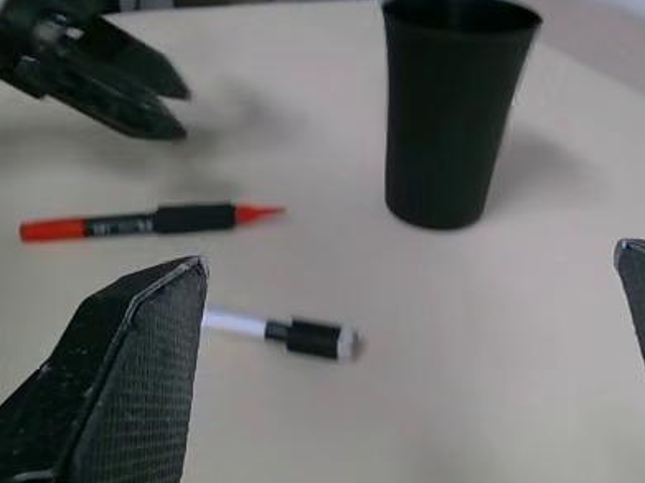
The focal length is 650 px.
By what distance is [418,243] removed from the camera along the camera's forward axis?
355 mm

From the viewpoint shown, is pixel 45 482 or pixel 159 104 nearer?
pixel 45 482

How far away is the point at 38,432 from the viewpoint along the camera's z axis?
2.39 inches

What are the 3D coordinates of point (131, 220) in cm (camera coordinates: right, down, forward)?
(-10.1, -1.2, 35.1)

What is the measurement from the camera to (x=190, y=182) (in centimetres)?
39.7

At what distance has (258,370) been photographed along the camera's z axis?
27.4cm

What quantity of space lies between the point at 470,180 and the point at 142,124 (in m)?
0.182

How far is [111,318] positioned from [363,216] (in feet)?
1.005

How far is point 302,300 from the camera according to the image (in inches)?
12.24

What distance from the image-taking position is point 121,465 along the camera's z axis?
2.65 inches

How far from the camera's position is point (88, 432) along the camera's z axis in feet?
0.202

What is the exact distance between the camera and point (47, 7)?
342mm

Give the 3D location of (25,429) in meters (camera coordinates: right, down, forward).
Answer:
(-0.027, 0.017, 0.061)

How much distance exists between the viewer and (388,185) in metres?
0.373

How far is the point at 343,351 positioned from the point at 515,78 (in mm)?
165

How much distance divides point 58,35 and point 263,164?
138 millimetres

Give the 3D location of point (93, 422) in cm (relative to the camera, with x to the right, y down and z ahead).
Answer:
(-2.2, 1.7, 6.3)

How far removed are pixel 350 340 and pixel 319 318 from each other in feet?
0.090

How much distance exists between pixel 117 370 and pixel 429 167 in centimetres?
29.4

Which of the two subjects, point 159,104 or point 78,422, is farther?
point 159,104
